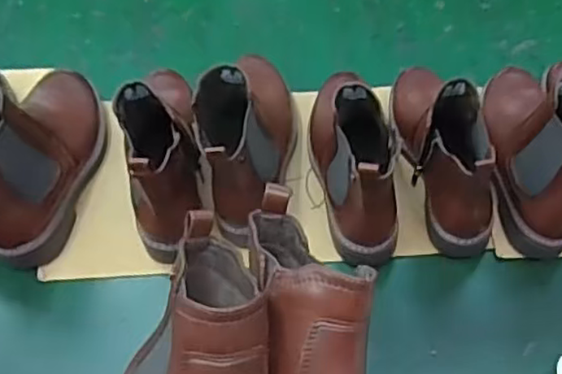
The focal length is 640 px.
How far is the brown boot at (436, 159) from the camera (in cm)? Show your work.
Endpoints: (423, 68), (473, 256)
Physical size ≈ 21.8 cm
Size in the image = √((473 - 423)² + (256 - 68)²) = 195 px
Distance from the camera = focal length × physical size / size in the image = 640 × 21.8 / 195 = 71.5 cm
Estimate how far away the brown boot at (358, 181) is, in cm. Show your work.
Endpoints: (353, 72), (353, 265)
Physical size ≈ 21.3 cm
Size in the image = 265 - 72 = 193 px
Distance from the camera = focal length × physical size / size in the image = 640 × 21.3 / 193 = 70.6 cm
